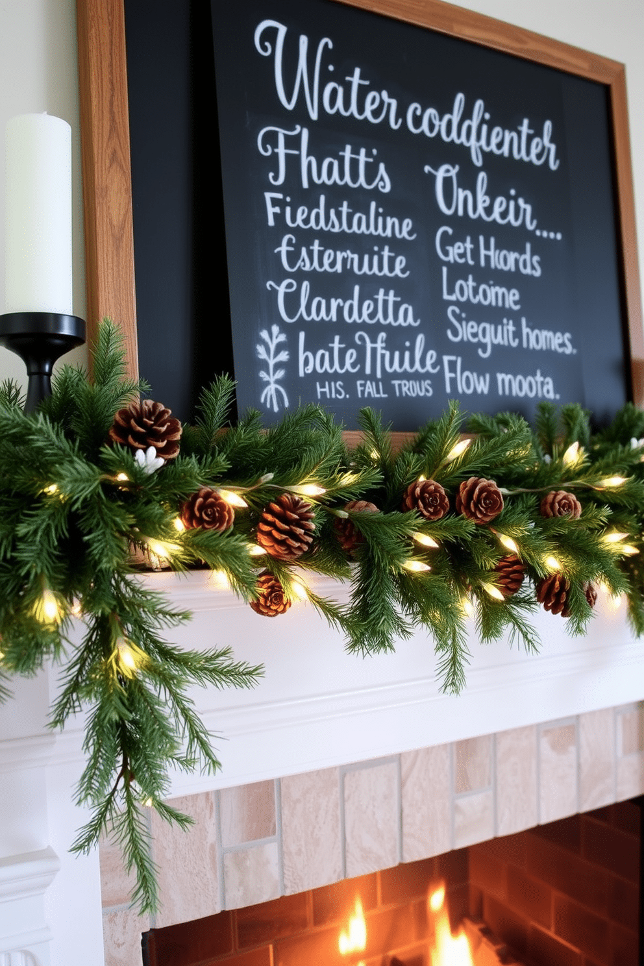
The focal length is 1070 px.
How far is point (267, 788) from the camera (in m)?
1.274
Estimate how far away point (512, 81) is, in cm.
150.7
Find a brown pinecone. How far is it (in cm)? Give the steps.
Pixel: (147, 428)
Edges: (114, 419), (180, 437)
Apparent size = √((180 - 114)² + (437 - 419)²) = 68 px
Real size ≈ 6.5 cm
Distance from the camera = focal length × real size / apparent size = 1070 × 6.5 / 68 = 102.3 cm
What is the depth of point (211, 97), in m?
1.274
